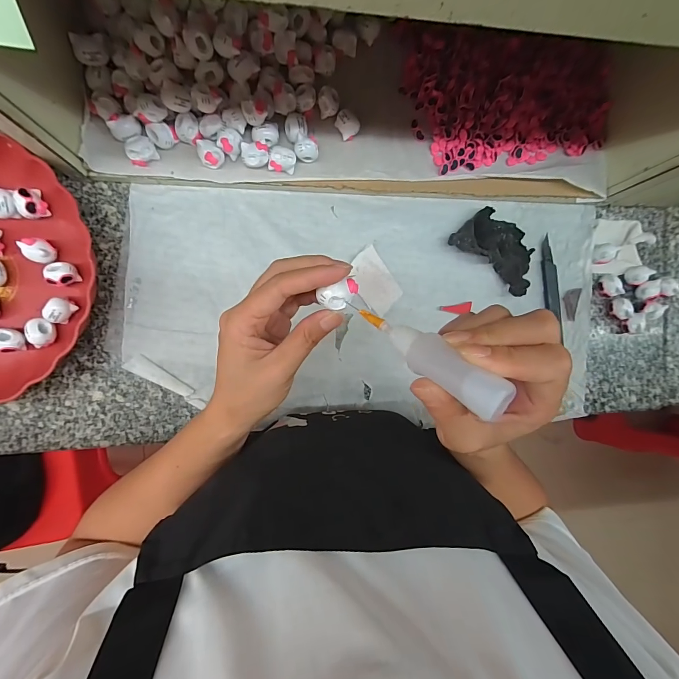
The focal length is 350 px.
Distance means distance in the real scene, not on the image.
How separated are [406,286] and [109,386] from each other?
12.84 inches

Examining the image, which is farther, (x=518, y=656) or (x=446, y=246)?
(x=446, y=246)

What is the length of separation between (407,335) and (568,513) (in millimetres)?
2041

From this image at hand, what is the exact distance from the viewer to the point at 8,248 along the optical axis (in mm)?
333

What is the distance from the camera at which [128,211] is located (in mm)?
343

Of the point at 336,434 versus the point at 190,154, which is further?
the point at 190,154

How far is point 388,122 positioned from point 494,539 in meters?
0.382

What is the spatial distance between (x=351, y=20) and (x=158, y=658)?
504 millimetres

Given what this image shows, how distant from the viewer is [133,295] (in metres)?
0.345

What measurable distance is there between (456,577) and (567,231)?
0.398m

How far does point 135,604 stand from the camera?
0.539ft

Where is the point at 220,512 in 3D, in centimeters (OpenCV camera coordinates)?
(-7.2, 10.4, 20.9)

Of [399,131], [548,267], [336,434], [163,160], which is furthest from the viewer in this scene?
[548,267]

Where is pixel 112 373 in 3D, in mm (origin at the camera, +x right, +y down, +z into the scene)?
(-229, 34, 349)

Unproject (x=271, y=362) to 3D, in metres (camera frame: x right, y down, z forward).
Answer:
(-0.041, 0.014, 0.208)

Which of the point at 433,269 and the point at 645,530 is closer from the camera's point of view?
the point at 433,269

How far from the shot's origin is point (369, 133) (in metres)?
0.358

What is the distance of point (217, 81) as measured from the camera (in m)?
0.310

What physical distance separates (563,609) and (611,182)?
41.3cm

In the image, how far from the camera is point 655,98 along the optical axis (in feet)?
1.109

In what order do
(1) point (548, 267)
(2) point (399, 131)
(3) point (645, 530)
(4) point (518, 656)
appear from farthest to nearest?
1. (3) point (645, 530)
2. (1) point (548, 267)
3. (2) point (399, 131)
4. (4) point (518, 656)

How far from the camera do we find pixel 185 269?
13.75 inches

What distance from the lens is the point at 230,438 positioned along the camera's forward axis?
0.233 m
